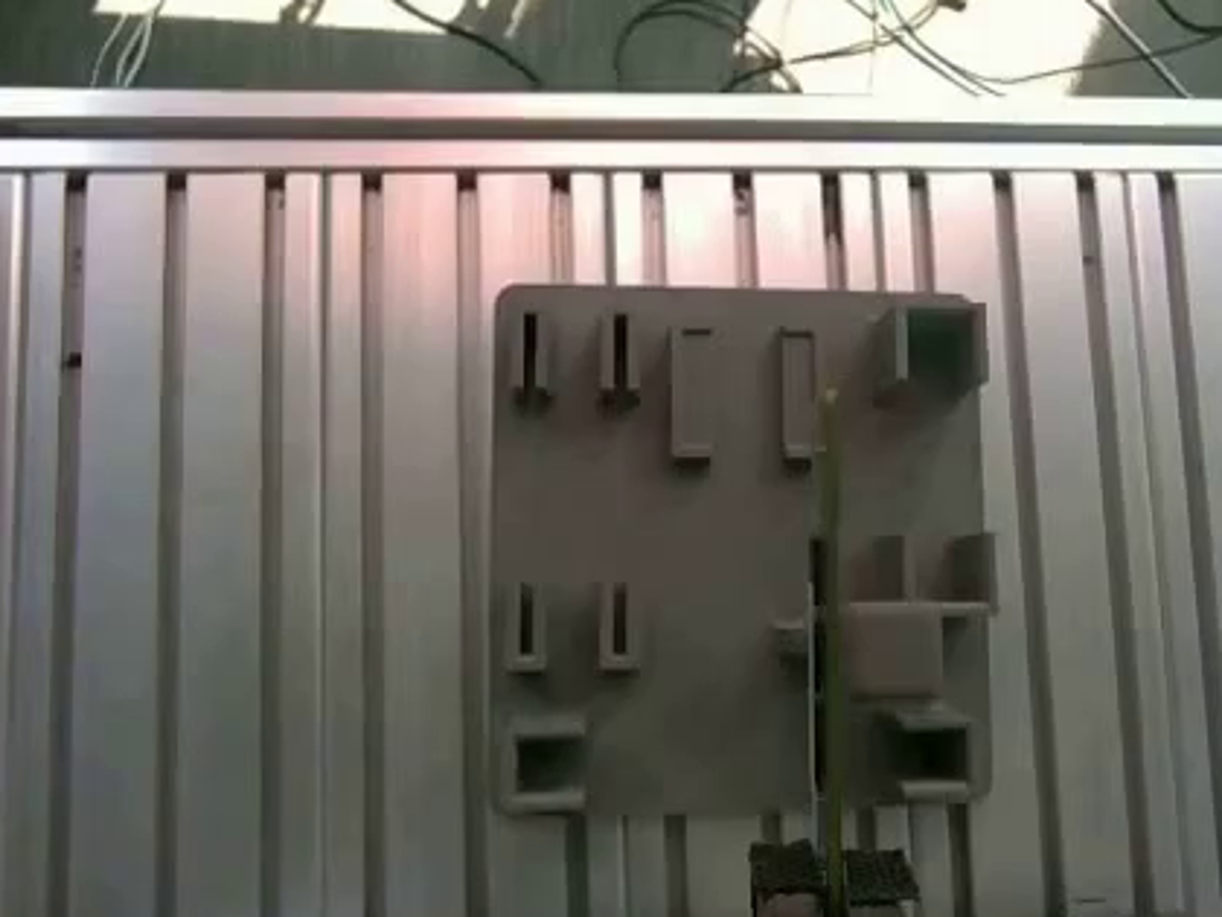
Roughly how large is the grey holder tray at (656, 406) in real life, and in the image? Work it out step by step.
Physical span ≈ 21.5 cm
Opposite edges: (740, 810), (747, 292)
Span in pixels = √((747 − 740)² + (810 − 292)²) = 518 px
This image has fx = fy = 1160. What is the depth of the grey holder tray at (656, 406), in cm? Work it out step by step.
Distance = focal length × physical span / span in pixels = 1160 × 21.5 / 518 = 48.1 cm
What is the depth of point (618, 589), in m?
0.458
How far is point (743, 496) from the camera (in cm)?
48.3
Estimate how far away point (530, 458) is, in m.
0.475
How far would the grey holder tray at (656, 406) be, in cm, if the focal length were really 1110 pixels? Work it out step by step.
Distance = focal length × physical span / span in pixels = 1110 × 21.5 / 518 = 46.1 cm
